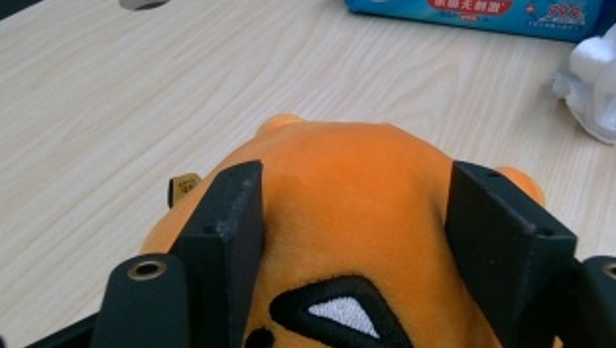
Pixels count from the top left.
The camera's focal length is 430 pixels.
At what distance from the camera does the round orange plush toy seen at (365, 215) appear?
A: 0.18 metres
B: 0.03 metres
C: 0.10 metres
D: 0.05 metres

C

Please tell me the depth of the spot at pixel (579, 303) as seen from the camera.
A: 0.14 metres
B: 0.10 metres
C: 0.07 metres

C

How big is the depth gap between the spot at pixel (430, 158) and the spot at pixel (546, 321)?
A: 0.25 metres
B: 0.06 metres
C: 0.53 metres
D: 0.12 metres

B

Give me the depth of the spot at pixel (272, 160).
A: 0.03 metres
B: 0.12 metres
C: 0.05 metres
D: 0.01 metres

B

Work out how far the spot at pixel (536, 93) is from the camera's viewpoint.
A: 0.54 metres
B: 0.14 metres
C: 0.28 metres

C

What's the distance from my viewpoint to the spot at pixel (321, 34)?
A: 0.90 metres
B: 0.33 metres
C: 1.47 metres
D: 0.55 metres

B

What's the depth to the spot at pixel (20, 69)?
A: 0.58 metres
B: 0.32 metres
C: 0.18 metres

B

